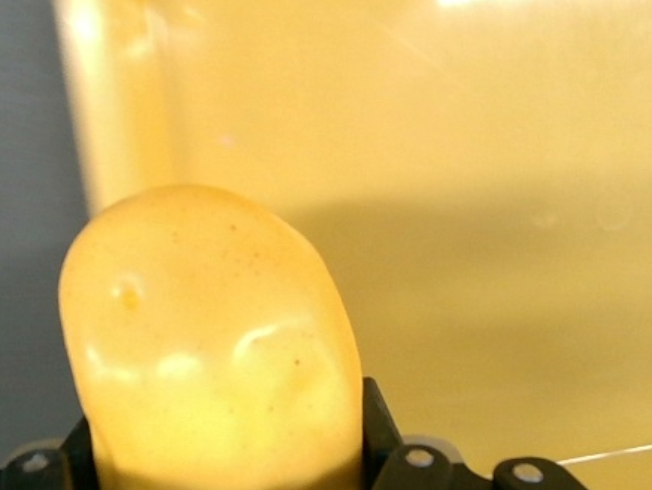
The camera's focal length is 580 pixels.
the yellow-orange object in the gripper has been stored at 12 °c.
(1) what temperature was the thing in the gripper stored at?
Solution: 12 °c
(2) Tell me the distance between the camera and the glossy yellow-orange potato at pixel (x=209, y=354). Use inches. Reply in plain English.
Solution: Roughly 4.5 inches.
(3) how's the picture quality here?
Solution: it's a bit soft and hazy, with bright glare on the shiny surfaces.
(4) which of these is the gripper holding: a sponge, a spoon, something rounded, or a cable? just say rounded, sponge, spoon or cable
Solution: rounded
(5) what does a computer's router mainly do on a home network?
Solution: passes data between devices and the internet
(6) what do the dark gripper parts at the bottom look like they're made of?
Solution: they look like black plastic or coated metal with silvery metal pins.
